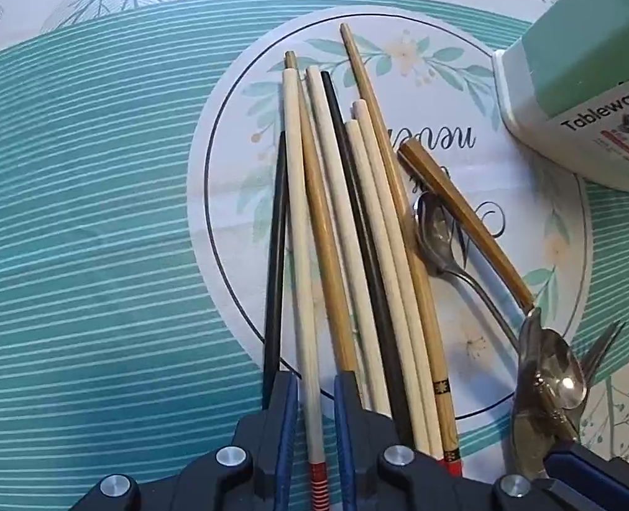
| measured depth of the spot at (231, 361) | 0.134 meters |
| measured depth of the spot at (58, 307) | 0.123 meters |
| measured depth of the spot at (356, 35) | 0.167 meters |
